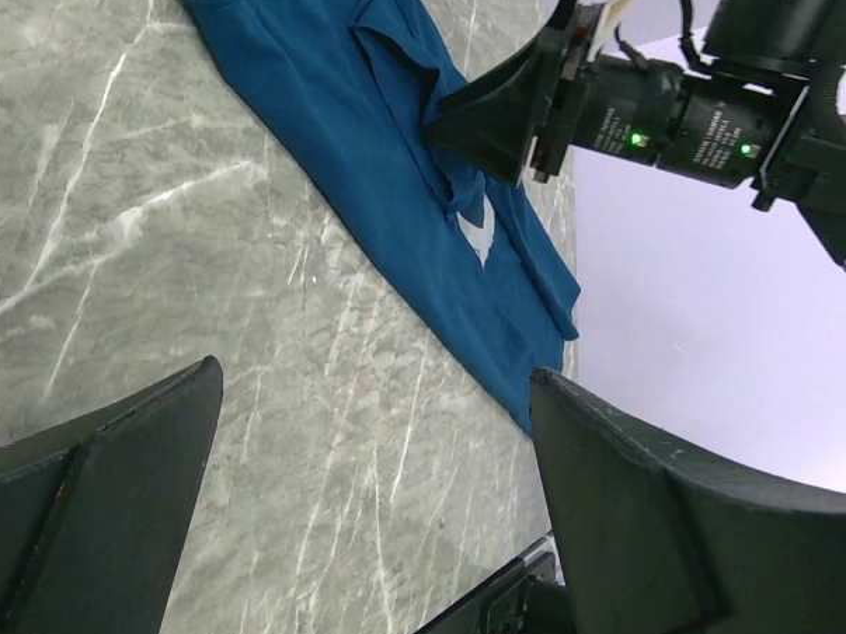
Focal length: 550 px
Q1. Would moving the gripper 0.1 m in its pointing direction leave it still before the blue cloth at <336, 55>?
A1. yes

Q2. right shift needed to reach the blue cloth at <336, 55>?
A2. no

